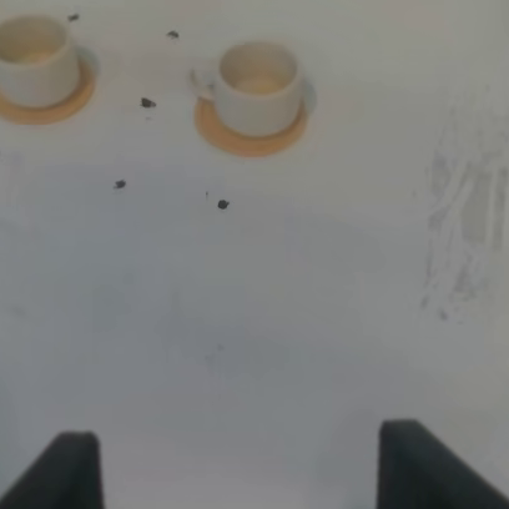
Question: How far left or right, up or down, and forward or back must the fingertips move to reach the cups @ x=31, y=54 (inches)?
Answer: Left 4.5 inches, then up 0.6 inches, then forward 16.3 inches.

